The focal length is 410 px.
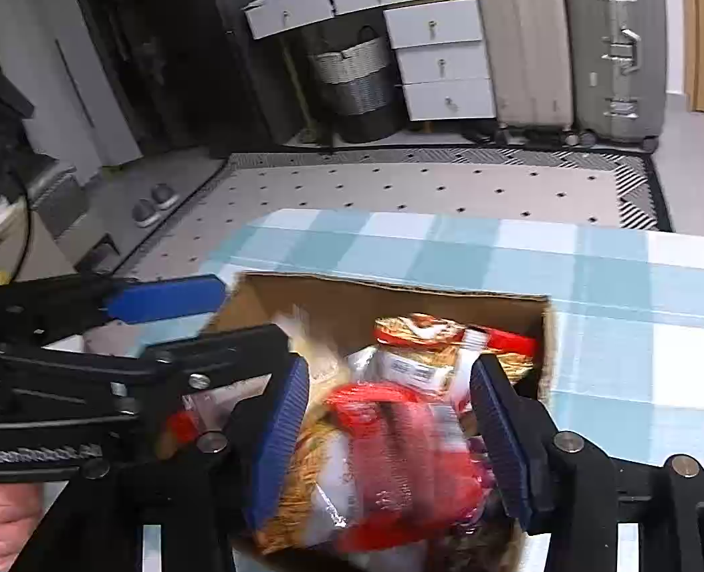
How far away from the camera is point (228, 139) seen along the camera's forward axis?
2.320 meters

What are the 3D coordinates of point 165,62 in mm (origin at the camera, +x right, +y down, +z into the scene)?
(-1205, -1363, 2096)

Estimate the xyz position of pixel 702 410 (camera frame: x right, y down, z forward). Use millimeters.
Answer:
(255, 99, 209)

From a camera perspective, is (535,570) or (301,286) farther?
(301,286)

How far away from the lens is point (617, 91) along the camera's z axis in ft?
3.883

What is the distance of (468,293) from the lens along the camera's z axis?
0.222 metres

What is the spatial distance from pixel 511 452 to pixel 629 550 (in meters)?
0.209

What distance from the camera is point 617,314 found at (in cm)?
29.9

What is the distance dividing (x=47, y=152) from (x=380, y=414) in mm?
3843

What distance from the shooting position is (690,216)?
0.992m

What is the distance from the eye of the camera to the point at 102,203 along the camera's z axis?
2.569 meters

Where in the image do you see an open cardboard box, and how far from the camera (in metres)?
[370, 293], 0.255 metres

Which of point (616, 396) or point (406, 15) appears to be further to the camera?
point (406, 15)

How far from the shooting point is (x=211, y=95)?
210.7 cm

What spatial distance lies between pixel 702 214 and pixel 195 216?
6.912ft

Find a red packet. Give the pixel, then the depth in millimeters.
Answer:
(404, 462), 165 millimeters

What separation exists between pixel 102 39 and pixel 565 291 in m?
3.303

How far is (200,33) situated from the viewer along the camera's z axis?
1.800 meters
